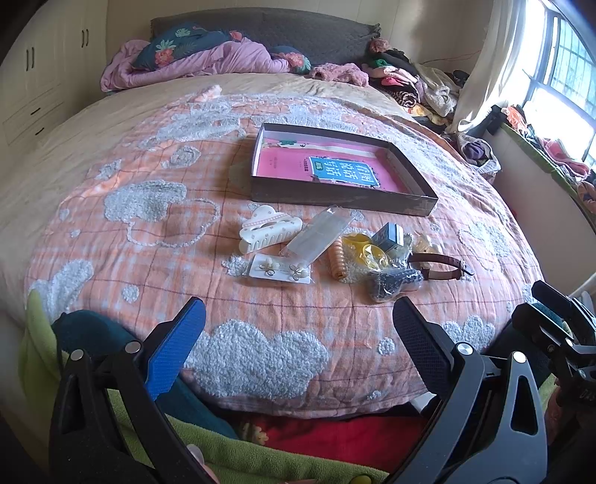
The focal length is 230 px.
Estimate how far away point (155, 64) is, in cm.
91.6
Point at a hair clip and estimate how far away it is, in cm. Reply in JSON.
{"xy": [269, 228], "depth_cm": 25.0}
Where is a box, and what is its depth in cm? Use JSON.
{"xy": [417, 204], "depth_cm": 33.2}
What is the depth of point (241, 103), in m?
0.63
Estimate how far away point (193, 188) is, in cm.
31.1
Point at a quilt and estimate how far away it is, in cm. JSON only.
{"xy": [149, 238], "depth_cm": 24.8}
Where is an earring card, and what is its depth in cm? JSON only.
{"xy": [280, 269], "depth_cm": 24.2}
